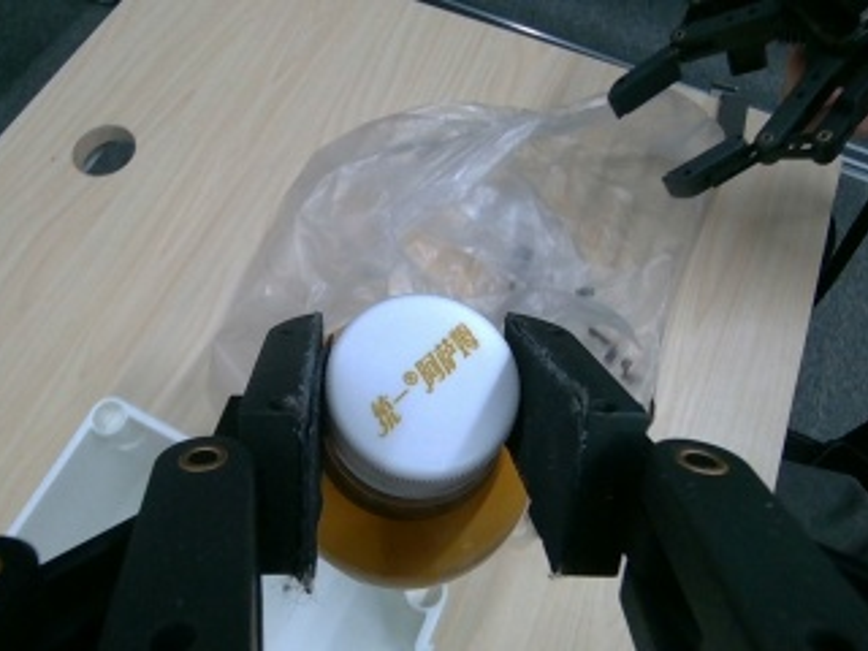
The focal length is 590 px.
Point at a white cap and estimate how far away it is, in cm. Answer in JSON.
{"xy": [421, 383], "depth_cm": 9.0}
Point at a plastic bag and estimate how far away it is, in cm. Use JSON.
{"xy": [500, 210], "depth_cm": 40.2}
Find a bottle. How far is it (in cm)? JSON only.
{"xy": [424, 497], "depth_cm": 9.1}
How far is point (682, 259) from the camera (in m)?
0.41
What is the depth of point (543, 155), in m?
0.44
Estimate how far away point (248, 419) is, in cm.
7.4
